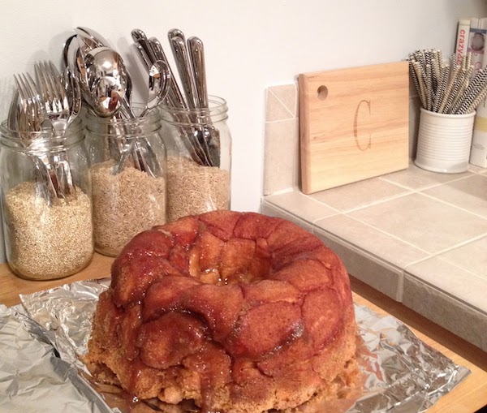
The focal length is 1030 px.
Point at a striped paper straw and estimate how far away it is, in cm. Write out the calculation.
Location: (441, 88)
Endpoints: (434, 111), (447, 66)
Size in pixels = √((447 - 434)² + (111 - 66)²) = 47 px
True size ≈ 7.4 cm
Distance = focal length · true size / size in pixels = 1030 · 7.4 / 47 = 162.2 cm
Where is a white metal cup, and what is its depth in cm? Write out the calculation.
Location: (444, 141)
Endpoints: (437, 171), (450, 114)
Size in pixels = √((450 - 437)² + (171 - 114)²) = 58 px
True size ≈ 9.3 cm
Distance = focal length · true size / size in pixels = 1030 · 9.3 / 58 = 165.2 cm
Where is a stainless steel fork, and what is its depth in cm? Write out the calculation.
Location: (58, 114)
Endpoints: (52, 62), (70, 194)
Size in pixels = √((70 - 52)² + (194 - 62)²) = 133 px
True size ≈ 15.4 cm
Distance = focal length · true size / size in pixels = 1030 · 15.4 / 133 = 119.3 cm
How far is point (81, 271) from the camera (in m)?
1.27
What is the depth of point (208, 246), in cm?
111.7
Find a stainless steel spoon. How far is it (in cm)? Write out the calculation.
Location: (152, 103)
Endpoints: (118, 173), (163, 62)
Size in pixels = √((163 - 118)² + (173 - 62)²) = 120 px
True size ≈ 14.5 cm
Distance = focal length · true size / size in pixels = 1030 · 14.5 / 120 = 124.5 cm
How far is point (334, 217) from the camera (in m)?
1.45
